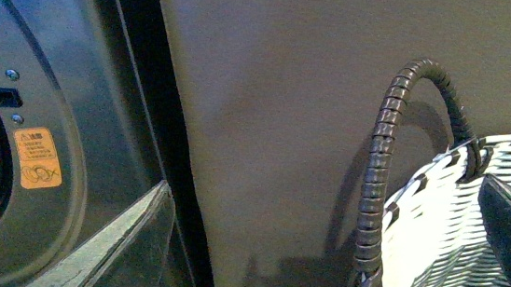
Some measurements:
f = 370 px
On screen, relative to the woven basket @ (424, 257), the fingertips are higher.
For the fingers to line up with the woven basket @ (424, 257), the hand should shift 3.8 inches right.
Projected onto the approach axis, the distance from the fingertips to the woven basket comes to 4.3 inches.
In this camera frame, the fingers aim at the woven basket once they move down.
